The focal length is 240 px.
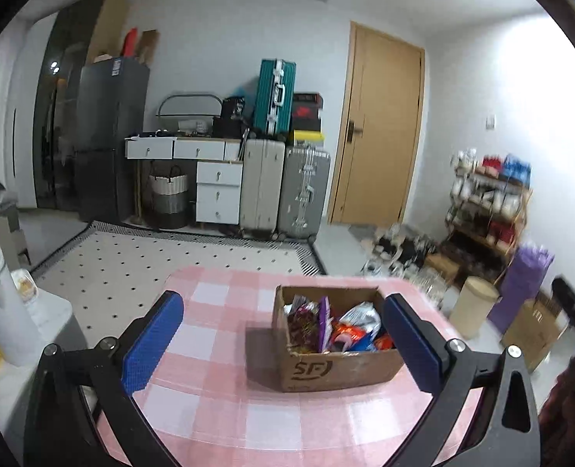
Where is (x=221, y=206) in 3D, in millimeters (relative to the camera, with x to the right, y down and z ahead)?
(-631, -260, 2229)

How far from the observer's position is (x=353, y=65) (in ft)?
7.33

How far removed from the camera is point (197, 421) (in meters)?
0.29

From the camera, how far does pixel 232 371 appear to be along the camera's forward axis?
1.372 ft

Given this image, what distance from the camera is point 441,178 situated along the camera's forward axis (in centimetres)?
231.0

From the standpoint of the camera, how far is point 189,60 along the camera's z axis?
1.95 metres

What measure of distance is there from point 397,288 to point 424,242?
6.151 ft

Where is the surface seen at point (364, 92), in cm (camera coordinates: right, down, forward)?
(92.6, -165.9, 237.8)

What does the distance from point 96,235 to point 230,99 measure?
6.135ft

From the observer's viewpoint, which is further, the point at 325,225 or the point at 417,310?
the point at 325,225

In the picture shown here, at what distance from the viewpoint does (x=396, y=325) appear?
93mm

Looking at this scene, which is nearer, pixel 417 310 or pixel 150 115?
pixel 417 310

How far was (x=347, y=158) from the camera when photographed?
2.67m

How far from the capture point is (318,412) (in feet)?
1.14

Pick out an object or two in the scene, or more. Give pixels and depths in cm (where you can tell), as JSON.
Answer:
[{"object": "dotted rug", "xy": [165, 256], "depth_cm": 178.3}, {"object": "brown cardboard box", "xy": [339, 365], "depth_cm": 35.6}, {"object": "dark fridge", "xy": [111, 140], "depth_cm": 165.0}, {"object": "pink checked table", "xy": [219, 369], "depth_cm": 41.6}, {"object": "white bottle", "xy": [2, 311]}, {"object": "wooden door", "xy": [382, 133], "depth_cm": 257.9}]

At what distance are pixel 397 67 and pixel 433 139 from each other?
1.04m

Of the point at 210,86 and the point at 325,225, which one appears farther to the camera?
the point at 325,225

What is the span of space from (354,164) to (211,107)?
1.76 m
